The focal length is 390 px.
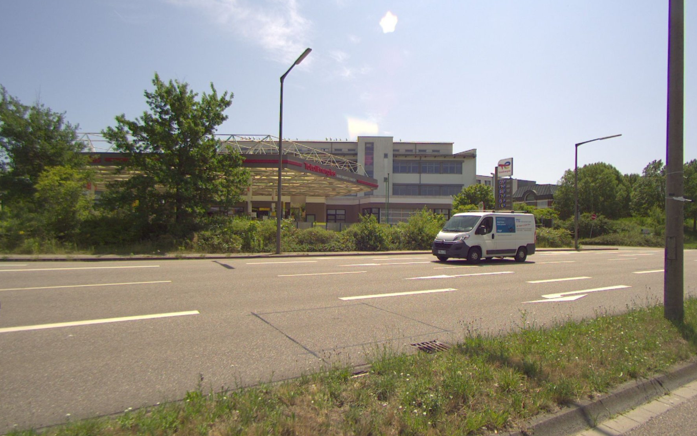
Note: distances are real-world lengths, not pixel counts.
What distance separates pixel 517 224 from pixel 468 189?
1580 inches

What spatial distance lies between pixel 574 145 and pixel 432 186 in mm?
35337

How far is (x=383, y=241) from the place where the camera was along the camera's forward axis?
23.7 meters

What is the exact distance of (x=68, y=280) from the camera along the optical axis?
8.80 meters

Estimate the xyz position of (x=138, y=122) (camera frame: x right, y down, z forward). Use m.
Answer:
(-11.52, -5.05, 21.45)

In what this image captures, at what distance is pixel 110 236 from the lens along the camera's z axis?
1872cm

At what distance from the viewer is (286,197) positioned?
145ft

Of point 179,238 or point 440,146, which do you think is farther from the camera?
point 440,146

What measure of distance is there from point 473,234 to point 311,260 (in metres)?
6.87

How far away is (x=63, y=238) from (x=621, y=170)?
86967 millimetres

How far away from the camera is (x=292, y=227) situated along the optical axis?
909 inches

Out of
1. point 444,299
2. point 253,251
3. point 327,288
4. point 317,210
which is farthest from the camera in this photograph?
point 317,210

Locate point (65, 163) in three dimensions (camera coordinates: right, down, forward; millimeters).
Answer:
(-14226, -2603, 19644)

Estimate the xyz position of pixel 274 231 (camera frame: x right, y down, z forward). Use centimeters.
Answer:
(-421, 76, 2194)

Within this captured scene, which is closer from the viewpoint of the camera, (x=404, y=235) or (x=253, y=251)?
(x=253, y=251)

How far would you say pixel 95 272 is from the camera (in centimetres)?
1029

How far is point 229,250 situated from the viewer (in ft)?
61.2

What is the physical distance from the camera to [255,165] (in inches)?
1070

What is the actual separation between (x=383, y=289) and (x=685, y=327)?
16.2 ft

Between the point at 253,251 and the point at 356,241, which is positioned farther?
the point at 356,241

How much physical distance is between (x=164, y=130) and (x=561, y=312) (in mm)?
20072

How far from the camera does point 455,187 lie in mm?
70981

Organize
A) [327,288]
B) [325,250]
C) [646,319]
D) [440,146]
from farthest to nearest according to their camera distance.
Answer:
[440,146]
[325,250]
[327,288]
[646,319]
